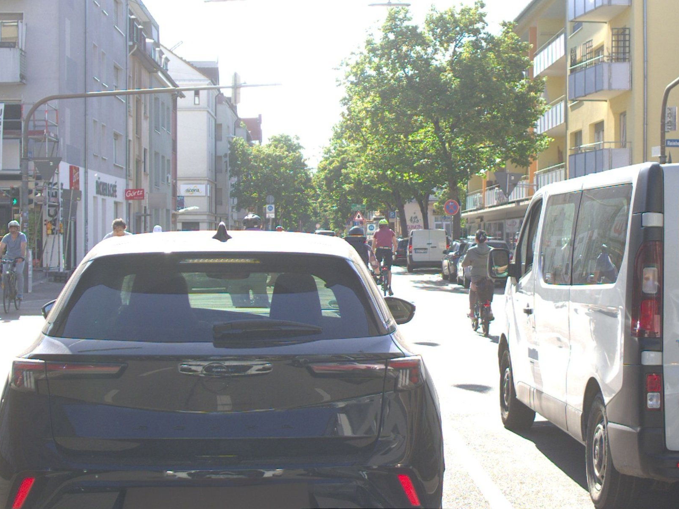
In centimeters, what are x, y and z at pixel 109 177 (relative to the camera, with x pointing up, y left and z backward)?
(286, 859, -5412)

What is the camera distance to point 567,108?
62.6 m

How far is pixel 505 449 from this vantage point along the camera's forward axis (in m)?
10.5

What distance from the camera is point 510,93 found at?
173 ft

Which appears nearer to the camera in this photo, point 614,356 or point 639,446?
point 639,446

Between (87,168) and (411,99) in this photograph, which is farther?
(411,99)

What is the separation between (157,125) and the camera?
7109 cm

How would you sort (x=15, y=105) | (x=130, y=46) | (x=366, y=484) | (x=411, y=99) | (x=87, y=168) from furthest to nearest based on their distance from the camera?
(x=130, y=46) → (x=411, y=99) → (x=87, y=168) → (x=15, y=105) → (x=366, y=484)

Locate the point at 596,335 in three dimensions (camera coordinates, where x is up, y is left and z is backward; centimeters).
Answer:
(-47, -149, -846)

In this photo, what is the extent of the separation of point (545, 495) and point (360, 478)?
3657 mm

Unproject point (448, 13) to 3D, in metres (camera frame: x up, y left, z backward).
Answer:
(9.44, -4.31, -57.33)

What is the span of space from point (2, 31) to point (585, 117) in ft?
78.4

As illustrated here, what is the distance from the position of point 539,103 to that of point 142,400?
2080 inches

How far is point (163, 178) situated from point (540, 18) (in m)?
20.3

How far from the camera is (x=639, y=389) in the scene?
7446 millimetres

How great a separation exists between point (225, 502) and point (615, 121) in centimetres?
4976

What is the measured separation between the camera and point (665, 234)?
730 cm

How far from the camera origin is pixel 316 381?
5413 millimetres

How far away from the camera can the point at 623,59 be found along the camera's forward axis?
47.4 m

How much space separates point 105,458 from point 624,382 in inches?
139

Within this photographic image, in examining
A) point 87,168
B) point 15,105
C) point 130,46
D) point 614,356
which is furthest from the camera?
point 130,46

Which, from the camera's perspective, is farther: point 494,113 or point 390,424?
point 494,113

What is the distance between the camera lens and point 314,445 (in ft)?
17.5
